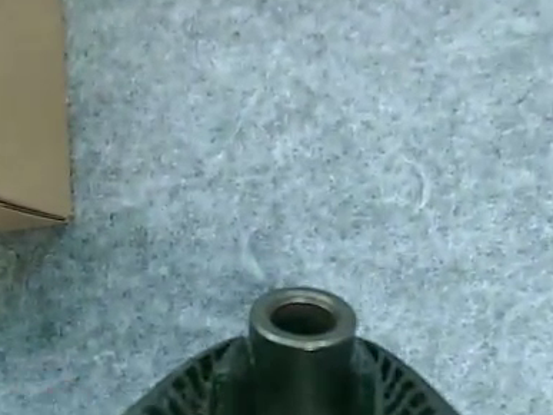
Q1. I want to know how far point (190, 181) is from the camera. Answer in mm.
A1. 195 millimetres

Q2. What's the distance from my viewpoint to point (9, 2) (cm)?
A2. 18.5 centimetres

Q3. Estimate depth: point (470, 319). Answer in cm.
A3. 16.6 centimetres

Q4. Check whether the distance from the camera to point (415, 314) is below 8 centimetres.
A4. no

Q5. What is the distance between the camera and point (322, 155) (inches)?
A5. 7.3 inches

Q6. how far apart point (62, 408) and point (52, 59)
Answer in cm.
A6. 10.3 centimetres

